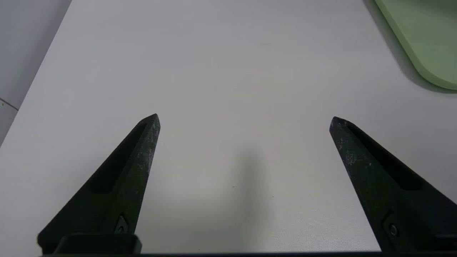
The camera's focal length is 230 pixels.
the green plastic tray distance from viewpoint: 26.6 cm
